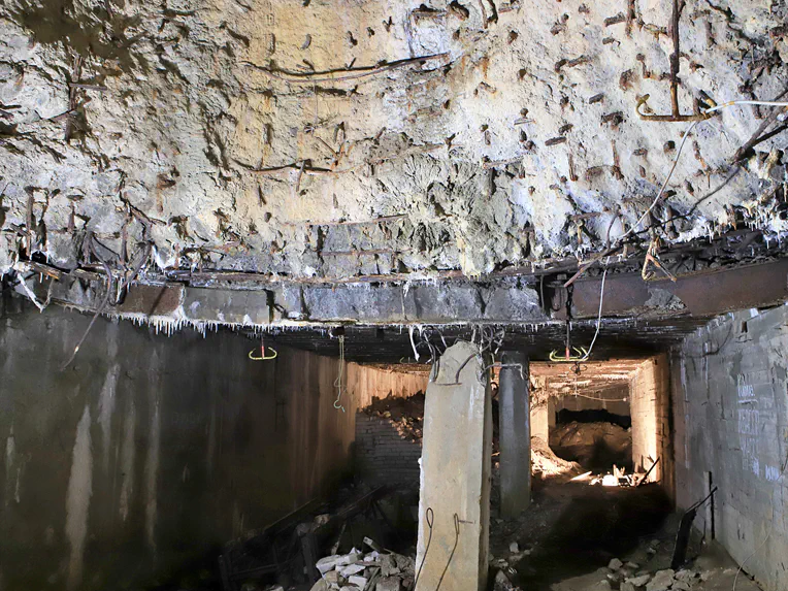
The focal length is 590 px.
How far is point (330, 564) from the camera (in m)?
6.609
